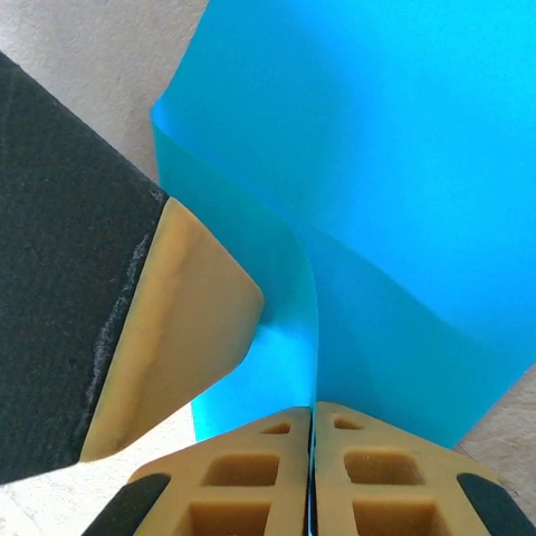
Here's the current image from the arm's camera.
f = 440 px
The gripper-frame vertical offset from the gripper line to the paper located at (459, 168) comes out to 0.05 m up.
The estimated depth of the paper located at (459, 168) from the camera is 0.08 m.
